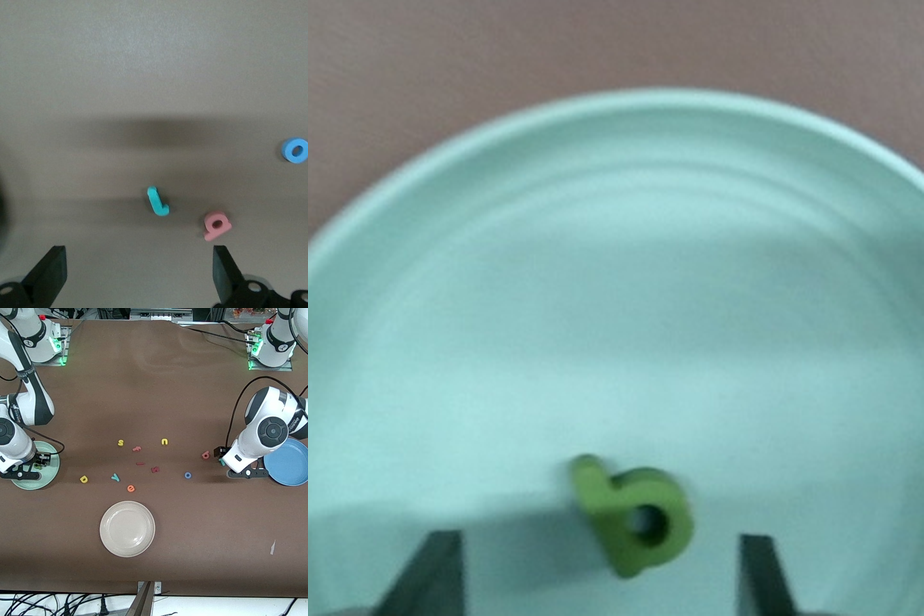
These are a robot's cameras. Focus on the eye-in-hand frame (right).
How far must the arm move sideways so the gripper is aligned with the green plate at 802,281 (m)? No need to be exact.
0.05 metres right
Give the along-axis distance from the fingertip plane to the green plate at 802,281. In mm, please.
25 millimetres
